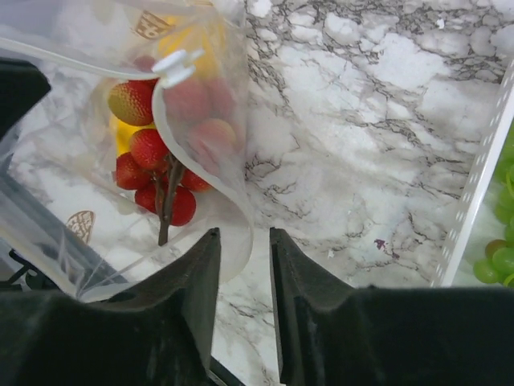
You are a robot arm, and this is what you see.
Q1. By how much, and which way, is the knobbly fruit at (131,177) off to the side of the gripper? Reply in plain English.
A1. The lateral move that lines the hand up with the knobbly fruit at (131,177) is 10.4 centimetres to the left.

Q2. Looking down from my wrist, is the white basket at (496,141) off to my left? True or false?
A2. False.

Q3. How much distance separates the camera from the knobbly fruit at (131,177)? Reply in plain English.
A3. From the lens, the knobbly fruit at (131,177) is about 27.0 centimetres away.

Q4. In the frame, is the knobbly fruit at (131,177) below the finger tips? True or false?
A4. False.

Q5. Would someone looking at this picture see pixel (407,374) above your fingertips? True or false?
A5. False.

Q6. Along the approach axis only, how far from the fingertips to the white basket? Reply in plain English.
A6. Depth-wise, along the approach, the white basket lies in front of the fingers by 6.0 centimetres.

